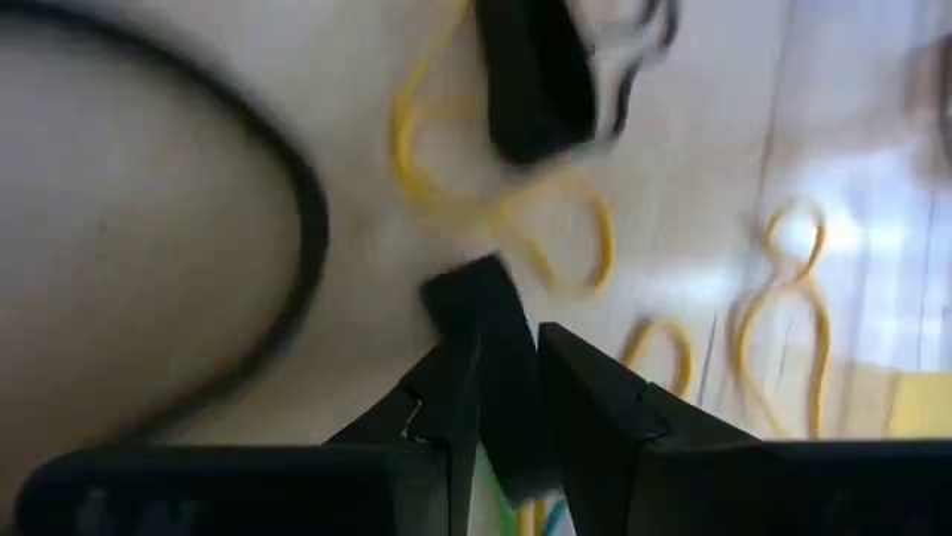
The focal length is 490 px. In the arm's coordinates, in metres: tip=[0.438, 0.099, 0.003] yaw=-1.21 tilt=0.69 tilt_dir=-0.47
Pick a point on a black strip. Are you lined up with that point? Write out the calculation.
Black strip: at (473, 300)
Spot straight below the gripper: (516, 347)
Offset right in the picture: about -0.010 m
Offset up in the picture: about 0.011 m
Picture right, in the arm's axes = (cos(yaw), sin(yaw)) = (cos(-1.21), sin(-1.21)) = (0.353, -0.936)
Picture up, in the arm's axes = (-sin(yaw), cos(yaw)) = (0.936, 0.353)
Move = offset right * picture right + offset up * picture up = -0.010 * (0.353, -0.936) + 0.011 * (0.936, 0.353) = (0.007, 0.013) m
Target = tip + move = (0.438, 0.099) + (0.007, 0.013) = (0.445, 0.112) m
Distance to move = sqrt(0.007^2 + 0.013^2) = 0.015 m
Lined up (within 0.02 m)? 0.015 < 0.02, so yes
